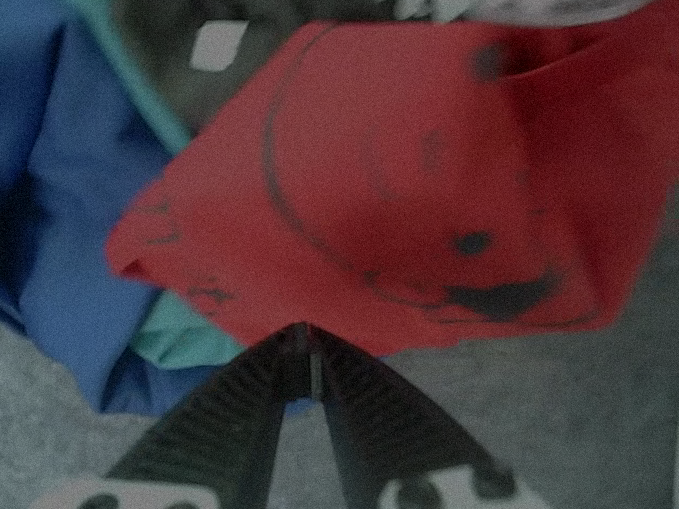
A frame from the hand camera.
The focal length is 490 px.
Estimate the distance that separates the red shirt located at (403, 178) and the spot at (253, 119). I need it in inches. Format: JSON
{"estimate_in": 1.5}
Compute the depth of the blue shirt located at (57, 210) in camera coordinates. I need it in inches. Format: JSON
{"estimate_in": 6.9}
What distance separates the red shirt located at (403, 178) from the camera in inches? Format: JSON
{"estimate_in": 4.4}
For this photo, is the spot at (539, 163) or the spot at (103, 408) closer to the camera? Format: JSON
{"estimate": "spot at (539, 163)"}
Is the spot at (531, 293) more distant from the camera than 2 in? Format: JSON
{"estimate": true}
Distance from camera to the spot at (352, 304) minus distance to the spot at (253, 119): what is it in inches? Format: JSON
{"estimate_in": 1.6}
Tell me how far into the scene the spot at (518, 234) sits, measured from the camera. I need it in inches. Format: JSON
{"estimate_in": 4.8}
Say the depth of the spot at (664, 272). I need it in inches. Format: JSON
{"estimate_in": 8.2}
